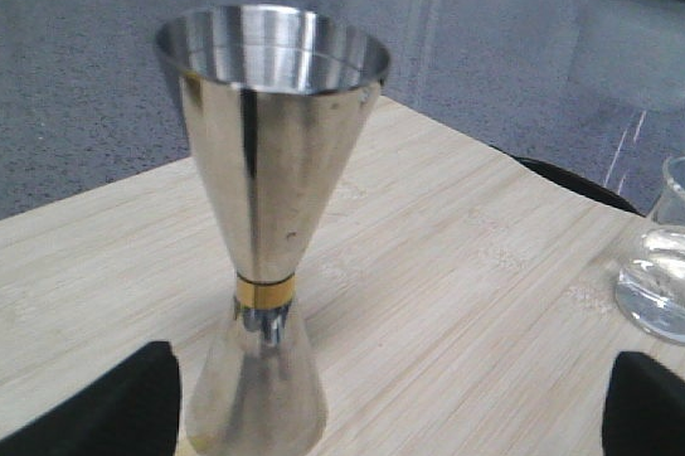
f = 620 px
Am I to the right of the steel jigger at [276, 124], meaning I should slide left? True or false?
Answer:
True
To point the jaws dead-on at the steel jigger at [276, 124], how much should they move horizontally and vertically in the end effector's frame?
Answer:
21 mm left / 48 mm up
